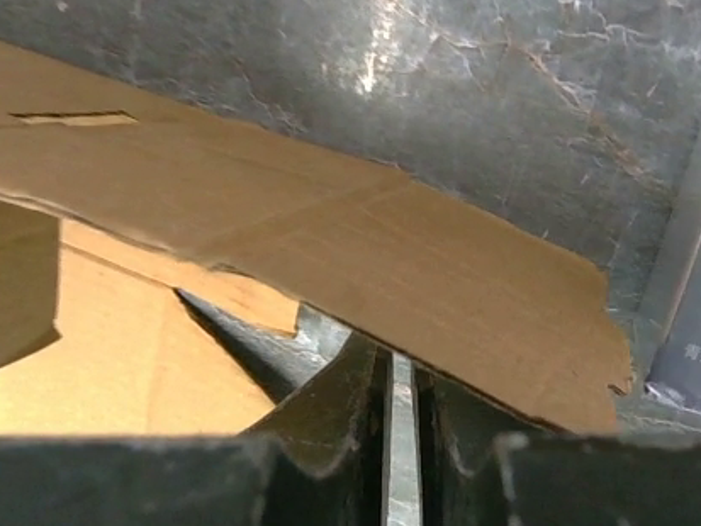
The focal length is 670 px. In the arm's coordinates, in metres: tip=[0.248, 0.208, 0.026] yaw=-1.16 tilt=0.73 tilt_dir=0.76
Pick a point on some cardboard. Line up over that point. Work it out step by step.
Cardboard: at (2, 143)
Where the gripper would land: (416, 301)
Gap right in the image ≈ -0.043 m
Gap up in the image ≈ 0.043 m
Image right, in the arm's axes = (cos(yaw), sin(yaw)) = (cos(-1.16), sin(-1.16)) = (0.399, -0.917)
Image up, in the arm's axes = (-sin(yaw), cos(yaw)) = (0.917, 0.399)
Move = gap right × image right + gap up × image up = -0.043 × (0.399, -0.917) + 0.043 × (0.917, 0.399) = (0.022, 0.057) m
New position = tip + move = (0.248, 0.208) + (0.022, 0.057) = (0.270, 0.265) m
Distance to move = √(0.022² + 0.057²) = 0.061 m
Lined up before the move (within 0.02 m)? 0.061 ≥ 0.02, so no
